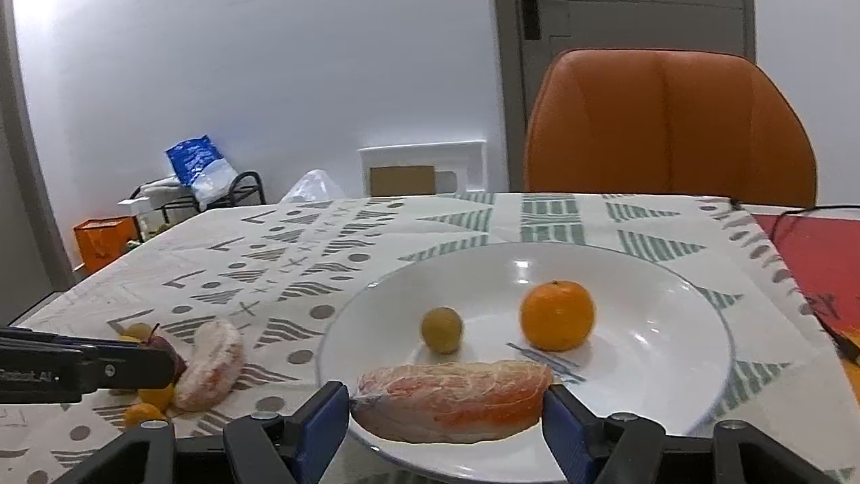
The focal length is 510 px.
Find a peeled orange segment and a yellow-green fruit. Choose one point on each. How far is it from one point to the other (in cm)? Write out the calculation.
Peeled orange segment: pixel (457, 400), depth ≈ 13.2 cm
Yellow-green fruit: pixel (442, 326), depth ≈ 28.3 cm
Difference across the image ≈ 0.7 cm
Depth difference = 28.3 - 13.2 = 15.1 cm
Distance = sqrt(difference across the image^2 + depth difference^2) = sqrt(0.7^2 + 15.1^2) = 15.1 cm
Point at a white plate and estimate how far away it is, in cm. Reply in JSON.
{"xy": [657, 351], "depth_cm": 25.5}
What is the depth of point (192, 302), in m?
0.378
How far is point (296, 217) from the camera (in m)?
0.564
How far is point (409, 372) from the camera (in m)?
0.142
